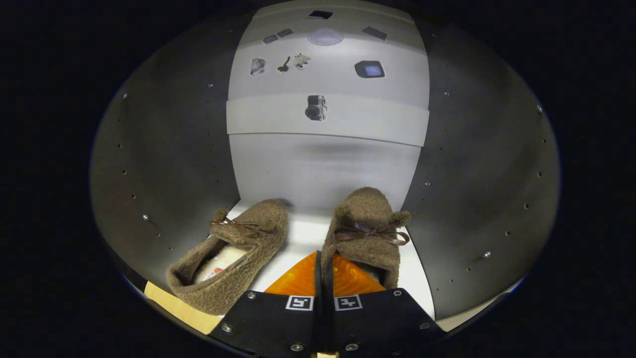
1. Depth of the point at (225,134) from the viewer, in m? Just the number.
0.223
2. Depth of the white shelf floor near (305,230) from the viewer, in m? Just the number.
0.248
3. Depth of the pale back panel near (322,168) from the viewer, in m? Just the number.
0.253
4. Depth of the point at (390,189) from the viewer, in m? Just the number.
0.263
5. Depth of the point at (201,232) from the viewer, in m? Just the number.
0.187
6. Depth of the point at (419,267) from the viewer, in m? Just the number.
0.177
